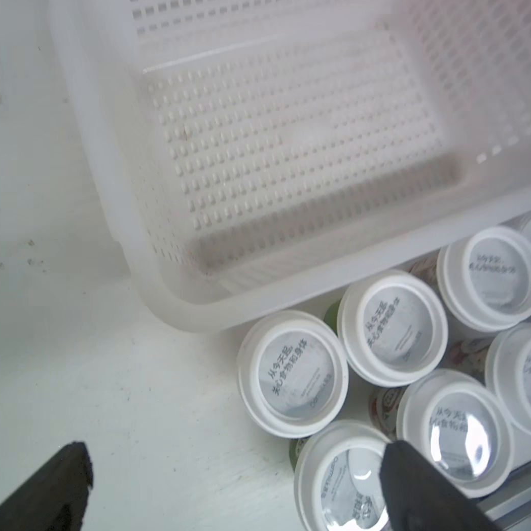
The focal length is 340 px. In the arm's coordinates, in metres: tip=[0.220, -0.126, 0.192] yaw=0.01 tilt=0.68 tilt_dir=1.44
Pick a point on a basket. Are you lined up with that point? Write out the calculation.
Basket: pixel (232, 303)
Going straight down, the gripper lands at: (213, 380)
Error right in the image ≈ 0.005 m
Error up in the image ≈ 0.049 m
Image right, in the arm's axes = (cos(yaw), sin(yaw)) = (cos(0.01), sin(0.01)) = (1.000, 0.010)
Image up, in the arm's axes = (-sin(yaw), cos(yaw)) = (-0.010, 1.000)
Move = error right · image right + error up · image up = 0.005 · (1.000, 0.010) + 0.049 · (-0.010, 1.000) = (0.005, 0.049) m
Goal = tip + move = (0.220, -0.126) + (0.005, 0.049) = (0.225, -0.077) m
Distance to move = √(0.005² + 0.049²) = 0.049 m
Lined up (within 0.02 m)? 0.049 ≥ 0.02, so no
